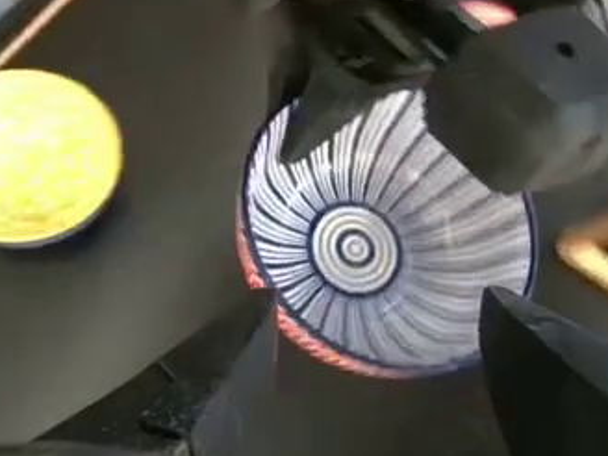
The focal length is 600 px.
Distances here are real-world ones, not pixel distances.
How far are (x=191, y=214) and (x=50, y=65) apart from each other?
162 millimetres

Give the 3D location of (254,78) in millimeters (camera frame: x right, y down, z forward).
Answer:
(-42, -128, 522)

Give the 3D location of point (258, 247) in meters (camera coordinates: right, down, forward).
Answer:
(-0.018, 0.008, 0.241)

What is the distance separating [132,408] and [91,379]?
0.390 metres

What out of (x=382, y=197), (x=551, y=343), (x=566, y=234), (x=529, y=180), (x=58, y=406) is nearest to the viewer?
(x=551, y=343)

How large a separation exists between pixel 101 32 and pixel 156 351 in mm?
263

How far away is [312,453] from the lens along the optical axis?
44.3 cm

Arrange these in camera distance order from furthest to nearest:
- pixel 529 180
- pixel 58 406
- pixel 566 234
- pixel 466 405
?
pixel 566 234, pixel 466 405, pixel 58 406, pixel 529 180

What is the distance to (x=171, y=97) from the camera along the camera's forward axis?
49.9cm

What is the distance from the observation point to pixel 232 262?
0.471m

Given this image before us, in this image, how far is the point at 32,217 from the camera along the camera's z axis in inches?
17.06

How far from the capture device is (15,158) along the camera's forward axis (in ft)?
1.449

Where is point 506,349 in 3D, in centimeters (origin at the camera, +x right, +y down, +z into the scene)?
(3.1, 1.9, 9.2)

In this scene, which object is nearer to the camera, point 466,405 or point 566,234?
point 466,405

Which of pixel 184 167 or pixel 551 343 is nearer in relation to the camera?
pixel 551 343

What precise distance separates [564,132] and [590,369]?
0.095 meters

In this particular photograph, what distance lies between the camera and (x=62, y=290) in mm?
438

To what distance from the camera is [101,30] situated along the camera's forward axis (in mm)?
503

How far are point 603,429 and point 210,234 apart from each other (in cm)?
42.0

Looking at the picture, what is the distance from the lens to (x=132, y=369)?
43.3 cm

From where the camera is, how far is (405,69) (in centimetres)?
20.3

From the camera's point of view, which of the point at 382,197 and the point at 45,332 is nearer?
the point at 382,197

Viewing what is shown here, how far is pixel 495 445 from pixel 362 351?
0.969 feet
